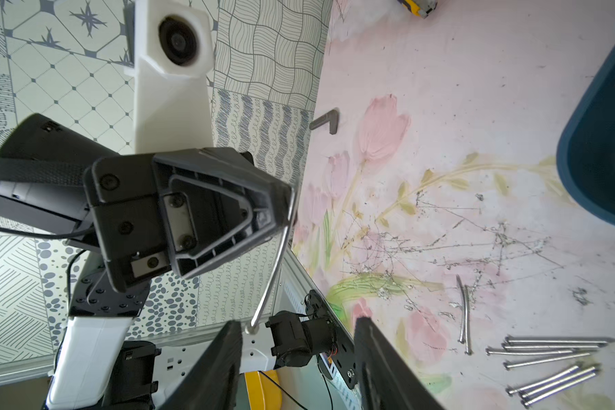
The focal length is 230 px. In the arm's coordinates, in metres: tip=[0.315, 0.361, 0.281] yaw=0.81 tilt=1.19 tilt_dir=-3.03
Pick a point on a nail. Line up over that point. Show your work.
Nail: pixel (545, 395)
Where the gripper would land: (551, 283)
Gap right in the picture ~ -0.019 m
Gap up in the picture ~ -0.096 m
Picture right, in the arm's axes = (cos(yaw), sin(yaw)) = (cos(0.81), sin(0.81)) = (0.689, 0.724)
Picture up, in the arm's axes = (-sin(yaw), cos(yaw)) = (-0.724, 0.689)
Move = gap right * picture right + gap up * picture up = -0.019 * (0.689, 0.724) + (-0.096) * (-0.724, 0.689) = (0.056, -0.080) m
New position = tip + move = (0.315, 0.361) + (0.056, -0.080) = (0.371, 0.281) m
Distance to move = sqrt(0.056**2 + (-0.080)**2) = 0.098 m
Lined up to begin with (within 0.02 m)? 0.098 >= 0.02, so no
